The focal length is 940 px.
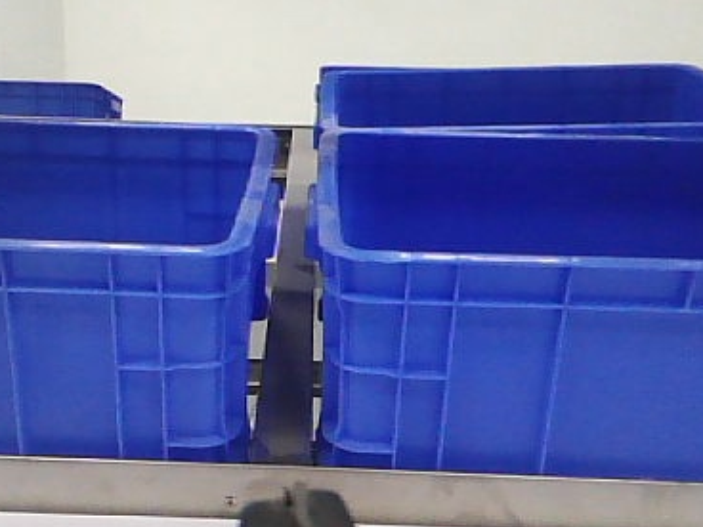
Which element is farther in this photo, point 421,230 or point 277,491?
point 421,230

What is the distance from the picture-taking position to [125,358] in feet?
1.85

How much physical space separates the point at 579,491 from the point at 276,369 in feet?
0.78

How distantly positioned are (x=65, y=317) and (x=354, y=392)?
0.595 ft

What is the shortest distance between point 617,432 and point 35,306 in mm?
363

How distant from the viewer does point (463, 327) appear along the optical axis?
56.0cm

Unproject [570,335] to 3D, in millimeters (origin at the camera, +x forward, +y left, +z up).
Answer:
(564, -128, -42)

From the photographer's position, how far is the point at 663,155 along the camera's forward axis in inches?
33.13

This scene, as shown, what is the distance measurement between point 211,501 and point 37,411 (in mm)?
124

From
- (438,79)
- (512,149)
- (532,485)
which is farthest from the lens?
(438,79)

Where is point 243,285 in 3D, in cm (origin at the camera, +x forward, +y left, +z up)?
(57.1, 6.6, -1.3)

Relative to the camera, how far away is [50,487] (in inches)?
22.97

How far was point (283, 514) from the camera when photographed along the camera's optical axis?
0.345 feet

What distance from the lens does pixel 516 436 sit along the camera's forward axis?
1.936 ft

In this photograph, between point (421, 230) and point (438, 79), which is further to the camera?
point (438, 79)

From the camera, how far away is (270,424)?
24.58 inches

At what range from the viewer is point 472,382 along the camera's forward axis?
57.5 centimetres

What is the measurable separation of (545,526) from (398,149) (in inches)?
14.28

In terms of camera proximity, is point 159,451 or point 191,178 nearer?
point 159,451

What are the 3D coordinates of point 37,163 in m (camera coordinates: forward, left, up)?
(0.829, 0.281, 0.090)

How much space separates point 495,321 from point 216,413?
0.592 feet

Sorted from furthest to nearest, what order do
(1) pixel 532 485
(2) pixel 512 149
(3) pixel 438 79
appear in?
(3) pixel 438 79, (2) pixel 512 149, (1) pixel 532 485

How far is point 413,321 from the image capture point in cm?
55.8
